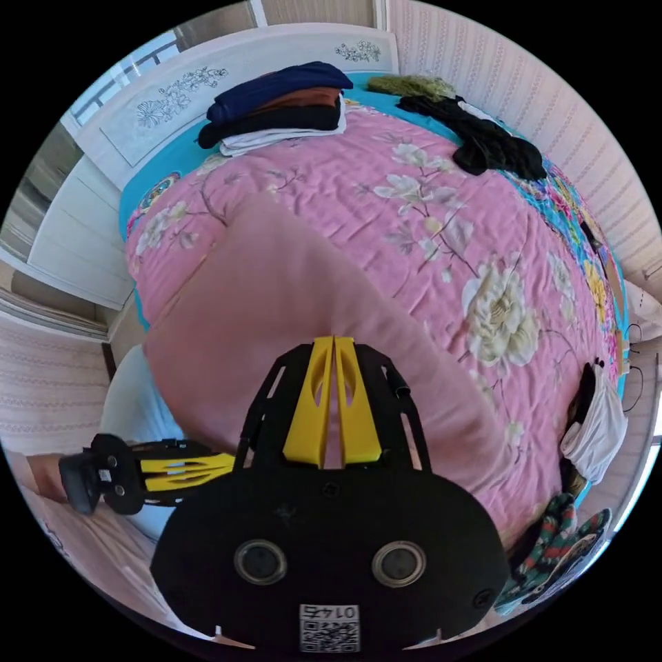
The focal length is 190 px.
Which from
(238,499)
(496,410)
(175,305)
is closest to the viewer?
(238,499)

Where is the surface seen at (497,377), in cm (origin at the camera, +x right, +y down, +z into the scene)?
(23.0, 5.4, 20.2)

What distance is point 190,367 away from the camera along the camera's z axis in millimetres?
214

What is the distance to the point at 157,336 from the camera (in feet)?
0.741

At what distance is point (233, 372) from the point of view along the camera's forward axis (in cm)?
21.1

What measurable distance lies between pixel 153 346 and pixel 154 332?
0.86 inches

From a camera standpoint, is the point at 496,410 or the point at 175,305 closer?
the point at 496,410

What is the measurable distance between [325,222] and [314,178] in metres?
0.106

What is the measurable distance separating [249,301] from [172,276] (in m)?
0.183

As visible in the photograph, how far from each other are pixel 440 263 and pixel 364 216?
5.10 inches

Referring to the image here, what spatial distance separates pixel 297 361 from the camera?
3.82 inches

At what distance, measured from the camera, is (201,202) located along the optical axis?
0.879 feet

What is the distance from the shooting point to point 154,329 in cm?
23.0

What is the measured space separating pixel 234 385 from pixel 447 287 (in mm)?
303

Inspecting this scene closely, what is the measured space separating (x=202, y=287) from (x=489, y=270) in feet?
1.394

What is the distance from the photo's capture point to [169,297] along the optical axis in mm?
249

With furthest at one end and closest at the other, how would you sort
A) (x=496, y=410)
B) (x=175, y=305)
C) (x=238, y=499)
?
(x=175, y=305) → (x=496, y=410) → (x=238, y=499)

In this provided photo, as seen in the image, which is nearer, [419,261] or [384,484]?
[384,484]

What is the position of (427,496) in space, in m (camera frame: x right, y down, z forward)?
(0.028, 0.045, 0.040)

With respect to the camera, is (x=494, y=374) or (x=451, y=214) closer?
(x=494, y=374)

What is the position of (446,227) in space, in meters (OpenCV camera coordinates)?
(0.185, -0.173, 0.243)

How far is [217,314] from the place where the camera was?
0.220 metres

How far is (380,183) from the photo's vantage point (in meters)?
0.256
